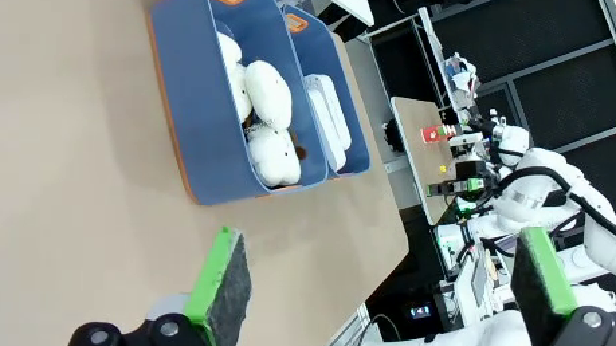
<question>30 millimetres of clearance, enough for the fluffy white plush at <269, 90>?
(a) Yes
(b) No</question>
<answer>(b)</answer>
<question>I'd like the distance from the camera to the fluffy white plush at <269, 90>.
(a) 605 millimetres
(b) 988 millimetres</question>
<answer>(a)</answer>
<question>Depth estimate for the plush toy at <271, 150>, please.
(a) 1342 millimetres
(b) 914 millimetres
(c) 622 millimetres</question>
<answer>(c)</answer>
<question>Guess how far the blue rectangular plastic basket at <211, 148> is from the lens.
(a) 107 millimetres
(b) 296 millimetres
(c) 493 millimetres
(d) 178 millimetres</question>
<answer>(c)</answer>
